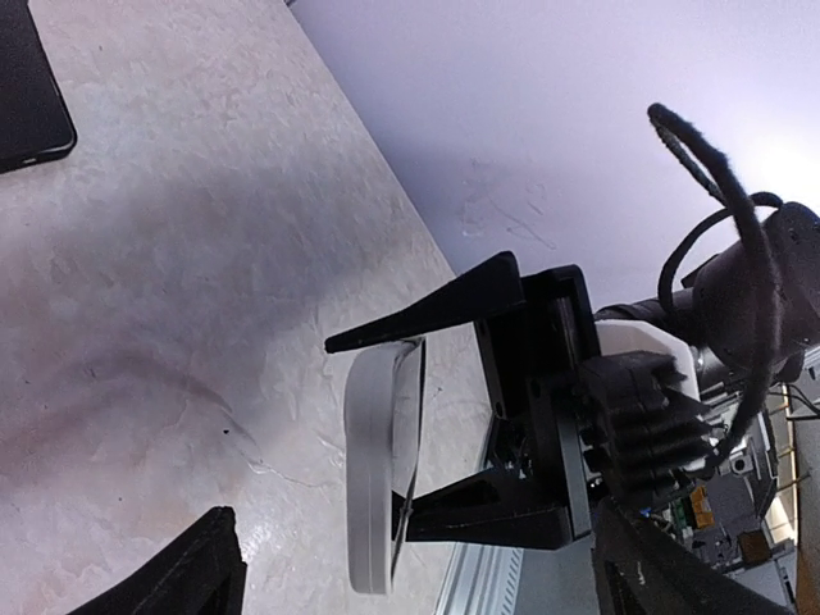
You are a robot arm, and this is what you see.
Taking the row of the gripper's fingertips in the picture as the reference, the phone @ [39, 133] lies above it.
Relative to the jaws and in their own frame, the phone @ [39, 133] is 212 mm to the left, 96 mm up and 146 mm forward.
